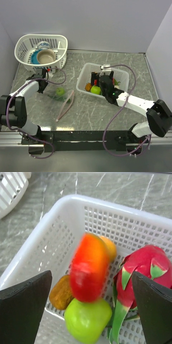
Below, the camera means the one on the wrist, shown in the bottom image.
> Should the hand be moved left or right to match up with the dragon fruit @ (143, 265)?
right
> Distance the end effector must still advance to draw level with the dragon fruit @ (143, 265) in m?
0.049
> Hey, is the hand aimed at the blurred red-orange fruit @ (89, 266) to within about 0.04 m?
yes
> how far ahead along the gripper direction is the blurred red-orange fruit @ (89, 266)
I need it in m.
0.027
